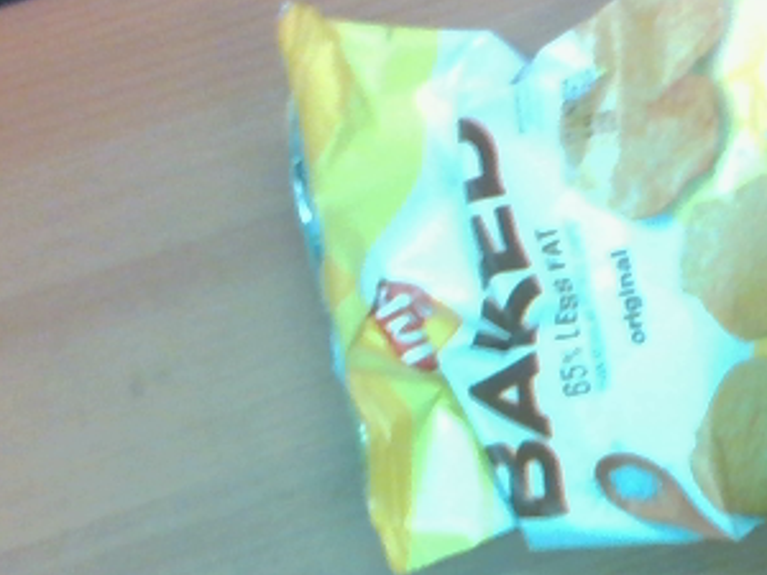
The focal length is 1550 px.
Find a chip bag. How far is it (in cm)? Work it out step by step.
Position in the image: (650, 267)
Edges: (606, 6), (714, 537)
Span in pixels = √((714 - 606)² + (537 - 6)²) = 542 px
Physical span ≈ 12.7 cm
Distance from the camera = focal length × physical span / span in pixels = 1550 × 12.7 / 542 = 36.3 cm
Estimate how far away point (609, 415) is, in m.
0.366
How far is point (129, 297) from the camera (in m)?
0.384
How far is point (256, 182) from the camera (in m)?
0.385
